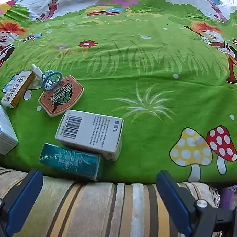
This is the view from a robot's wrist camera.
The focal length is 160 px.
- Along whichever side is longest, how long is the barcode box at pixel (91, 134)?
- Around 2.8 in, longest side.
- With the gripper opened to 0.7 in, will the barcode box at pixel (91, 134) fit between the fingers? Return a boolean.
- False
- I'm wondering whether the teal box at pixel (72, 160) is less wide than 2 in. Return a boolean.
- True
